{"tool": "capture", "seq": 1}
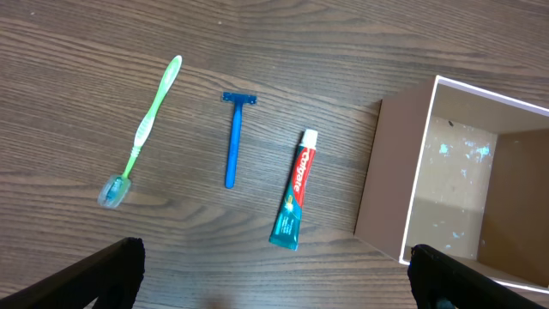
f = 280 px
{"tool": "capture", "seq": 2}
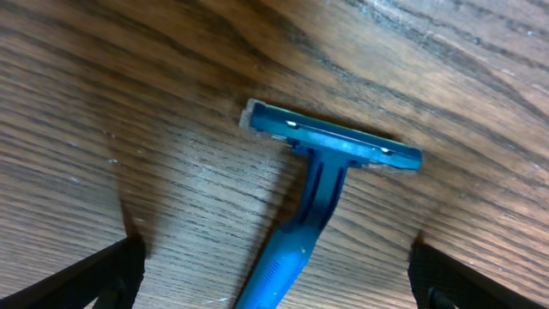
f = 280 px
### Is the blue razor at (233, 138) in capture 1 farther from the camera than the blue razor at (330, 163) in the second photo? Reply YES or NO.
YES

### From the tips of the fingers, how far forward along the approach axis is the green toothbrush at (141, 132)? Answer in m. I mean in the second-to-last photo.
0.23

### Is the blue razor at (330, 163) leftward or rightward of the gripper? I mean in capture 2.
right

